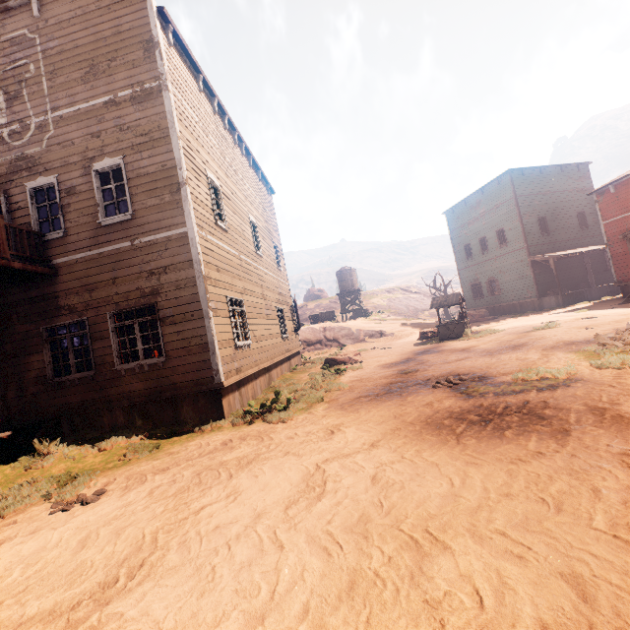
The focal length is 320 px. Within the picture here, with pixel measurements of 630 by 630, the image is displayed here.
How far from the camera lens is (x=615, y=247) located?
778 inches

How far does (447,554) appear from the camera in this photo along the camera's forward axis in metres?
2.36

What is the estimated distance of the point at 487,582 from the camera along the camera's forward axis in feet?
6.75

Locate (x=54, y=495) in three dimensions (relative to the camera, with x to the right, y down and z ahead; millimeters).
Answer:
(-4243, 2943, 5133)

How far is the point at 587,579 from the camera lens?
1.93m

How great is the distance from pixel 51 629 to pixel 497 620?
10.3ft

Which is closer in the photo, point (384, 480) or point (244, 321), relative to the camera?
point (384, 480)

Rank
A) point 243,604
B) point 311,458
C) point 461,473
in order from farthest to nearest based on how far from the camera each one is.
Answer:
1. point 311,458
2. point 461,473
3. point 243,604

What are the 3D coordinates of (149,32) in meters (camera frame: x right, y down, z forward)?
(-4.41, -7.51, 8.38)

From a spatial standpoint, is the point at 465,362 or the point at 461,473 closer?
the point at 461,473

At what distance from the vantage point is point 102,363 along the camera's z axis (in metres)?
8.27

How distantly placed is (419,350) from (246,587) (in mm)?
13235

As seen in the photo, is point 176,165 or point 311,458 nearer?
point 311,458

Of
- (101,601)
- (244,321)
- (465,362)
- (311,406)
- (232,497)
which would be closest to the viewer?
(101,601)

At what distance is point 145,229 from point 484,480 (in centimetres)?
886

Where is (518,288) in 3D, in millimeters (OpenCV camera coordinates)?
(16476, -2114, 25531)

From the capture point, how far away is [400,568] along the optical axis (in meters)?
2.31

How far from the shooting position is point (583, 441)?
3.59 meters

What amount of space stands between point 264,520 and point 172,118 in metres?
9.32

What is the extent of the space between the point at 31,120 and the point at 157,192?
4.40m

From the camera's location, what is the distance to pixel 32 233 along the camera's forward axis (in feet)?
26.8

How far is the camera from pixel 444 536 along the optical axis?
2498mm

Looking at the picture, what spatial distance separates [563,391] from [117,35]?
13.4 meters
